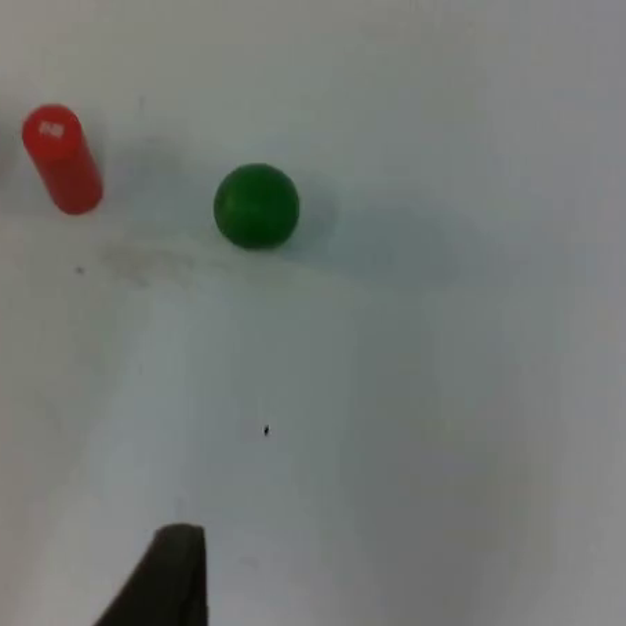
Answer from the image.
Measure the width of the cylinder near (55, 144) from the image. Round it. ~3 cm
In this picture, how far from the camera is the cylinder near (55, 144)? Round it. ~41 cm
